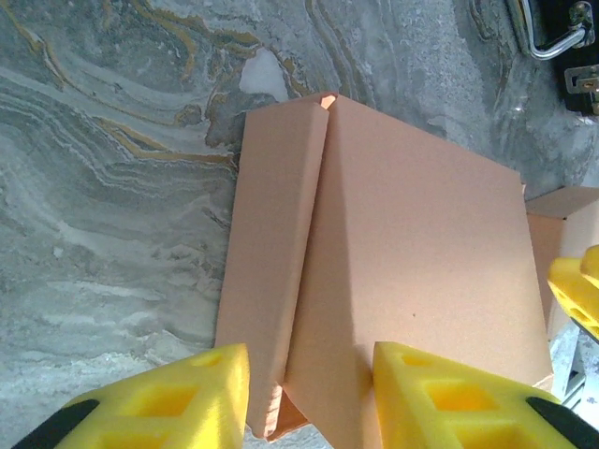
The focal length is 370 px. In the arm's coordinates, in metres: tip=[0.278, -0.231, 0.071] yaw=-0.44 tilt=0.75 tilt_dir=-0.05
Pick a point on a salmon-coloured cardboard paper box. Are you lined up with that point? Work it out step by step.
Salmon-coloured cardboard paper box: pixel (375, 231)
Spot straight below the gripper: (258, 330)
Error right in the image ≈ 0.027 m
Error up in the image ≈ 0.029 m
Image right, in the arm's axes = (cos(yaw), sin(yaw)) = (cos(-0.44), sin(-0.44)) = (0.905, -0.426)
Image up, in the arm's axes = (-sin(yaw), cos(yaw)) = (0.426, 0.905)
Move = error right · image right + error up · image up = 0.027 · (0.905, -0.426) + 0.029 · (0.426, 0.905) = (0.037, 0.015) m
Target = tip + move = (0.278, -0.231) + (0.037, 0.015) = (0.315, -0.216) m
Length of the move = √(0.037² + 0.015²) = 0.040 m
Lined up (within 0.02 m)? 0.040 ≥ 0.02, so no
